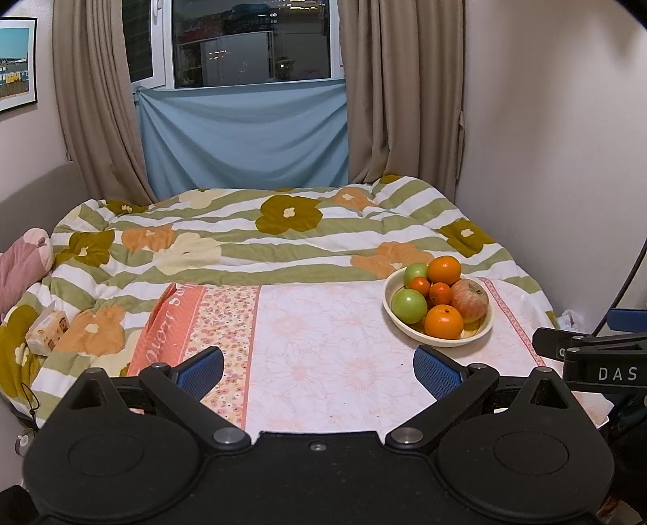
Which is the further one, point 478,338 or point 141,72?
point 141,72

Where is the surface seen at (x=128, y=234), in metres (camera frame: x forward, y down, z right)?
(1.009, -0.185, -0.745)

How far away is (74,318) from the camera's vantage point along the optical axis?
70.8 cm

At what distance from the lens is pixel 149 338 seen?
394 mm

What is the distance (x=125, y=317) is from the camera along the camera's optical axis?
76.9cm

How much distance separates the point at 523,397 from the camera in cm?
7.0

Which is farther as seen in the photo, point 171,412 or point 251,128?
point 251,128

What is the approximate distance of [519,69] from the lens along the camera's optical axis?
31.25 inches

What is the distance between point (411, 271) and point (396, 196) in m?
0.88

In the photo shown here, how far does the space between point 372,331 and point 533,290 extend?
2.111ft

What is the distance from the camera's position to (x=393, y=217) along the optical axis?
1.09 m

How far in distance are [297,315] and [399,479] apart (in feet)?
1.48

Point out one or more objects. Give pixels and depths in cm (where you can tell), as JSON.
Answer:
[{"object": "tissue pack", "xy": [47, 327]}, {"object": "pink plush", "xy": [24, 263]}, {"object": "bowl", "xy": [483, 329], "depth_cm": 41.8}]

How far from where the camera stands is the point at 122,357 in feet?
2.11

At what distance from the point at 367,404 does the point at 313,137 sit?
1500 millimetres

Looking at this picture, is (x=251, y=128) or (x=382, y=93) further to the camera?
(x=251, y=128)

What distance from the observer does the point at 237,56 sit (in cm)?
122.7

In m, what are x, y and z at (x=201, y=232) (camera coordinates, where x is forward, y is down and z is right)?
(1.081, -0.188, -0.443)
